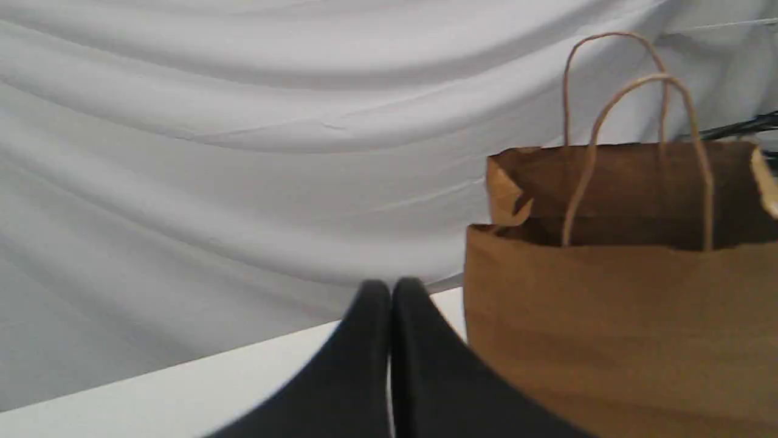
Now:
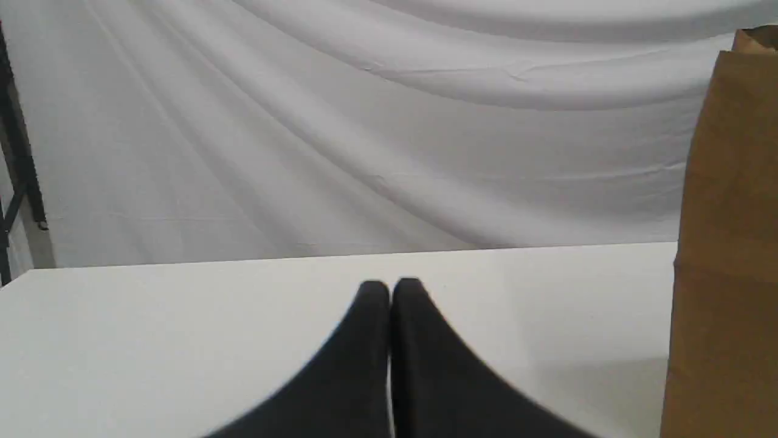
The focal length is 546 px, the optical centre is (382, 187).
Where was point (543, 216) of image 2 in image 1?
[378, 244]
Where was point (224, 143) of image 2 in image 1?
[27, 236]
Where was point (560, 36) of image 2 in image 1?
[364, 84]
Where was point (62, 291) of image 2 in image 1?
out of view
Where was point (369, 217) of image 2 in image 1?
[209, 280]
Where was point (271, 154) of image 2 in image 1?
[87, 238]
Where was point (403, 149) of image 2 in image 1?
[232, 208]
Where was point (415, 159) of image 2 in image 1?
[247, 216]
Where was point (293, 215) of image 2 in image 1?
[124, 295]
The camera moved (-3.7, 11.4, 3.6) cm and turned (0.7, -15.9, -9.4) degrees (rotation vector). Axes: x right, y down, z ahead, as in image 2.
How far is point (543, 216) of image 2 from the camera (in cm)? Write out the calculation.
Same point in image 1: (378, 244)
Lens distortion: small
With the camera's turn undone = (378, 244) rotated by (-0.7, 15.9, 9.4) degrees = (522, 264)
Shift in y = 264 − 216 = 48 px
Pixels from centre = 264 − 187 = 77 px
Depth = (focal length × move down − pixels from centre × move ahead) ÷ shift = (546 × 11.4 − 77 × 3.6) ÷ 48 = (6224.4 − 277.2) ÷ 48 = 5947.2 ÷ 48 = 123.9 cm
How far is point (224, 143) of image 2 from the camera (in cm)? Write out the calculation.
Same point in image 1: (27, 236)
Lens distortion: small
With the camera's turn undone = (27, 236) rotated by (-0.7, 15.9, 9.4) degrees = (210, 196)
Shift in y = 196 − 143 = 53 px
Pixels from centre = 196 − 187 = 9 px
Depth = (focal length × move down − pixels from centre × move ahead) ÷ shift = (546 × 11.4 − 9 × 3.6) ÷ 53 = (6224.4 − 32.4) ÷ 53 = 6192 ÷ 53 = 116.8 cm
